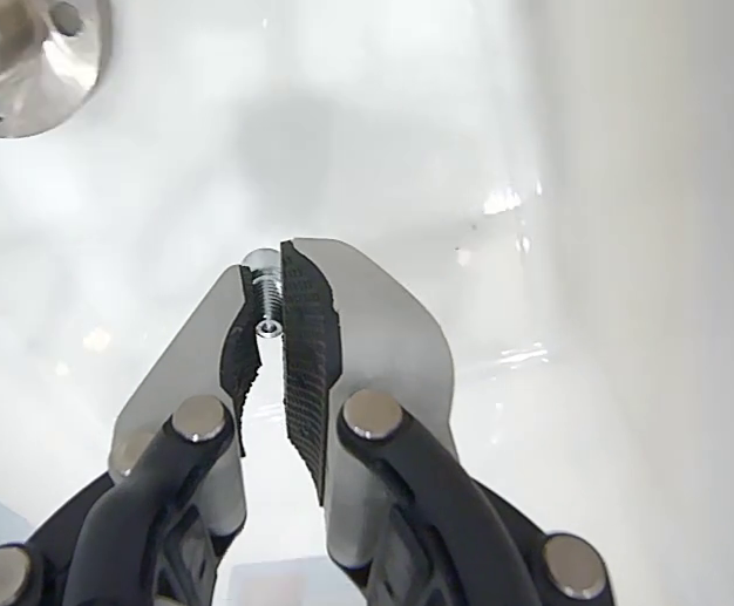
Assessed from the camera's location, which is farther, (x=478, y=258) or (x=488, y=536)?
(x=478, y=258)

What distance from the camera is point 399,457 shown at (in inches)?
3.26

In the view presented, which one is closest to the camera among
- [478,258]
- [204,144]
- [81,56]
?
[81,56]

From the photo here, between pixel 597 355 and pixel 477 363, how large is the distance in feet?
0.12

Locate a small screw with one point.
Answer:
(267, 305)

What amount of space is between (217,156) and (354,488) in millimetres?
89

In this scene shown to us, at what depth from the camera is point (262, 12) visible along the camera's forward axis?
11.5cm

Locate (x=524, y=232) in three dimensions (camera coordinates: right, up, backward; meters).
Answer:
(0.041, 0.019, -0.154)

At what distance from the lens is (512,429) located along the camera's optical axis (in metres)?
0.20

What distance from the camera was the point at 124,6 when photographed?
4.46 inches

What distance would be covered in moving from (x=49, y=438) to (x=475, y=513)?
19.6cm

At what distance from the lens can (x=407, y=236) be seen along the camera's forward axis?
15.4 centimetres

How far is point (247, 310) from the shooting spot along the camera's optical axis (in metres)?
0.11

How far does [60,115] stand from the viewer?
121mm

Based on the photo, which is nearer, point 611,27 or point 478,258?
point 611,27

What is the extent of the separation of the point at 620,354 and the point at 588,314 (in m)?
0.02

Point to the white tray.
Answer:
(712,90)

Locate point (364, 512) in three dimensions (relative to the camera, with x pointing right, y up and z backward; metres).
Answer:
(-0.001, -0.033, -0.089)

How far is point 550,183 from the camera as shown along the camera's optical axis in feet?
0.47
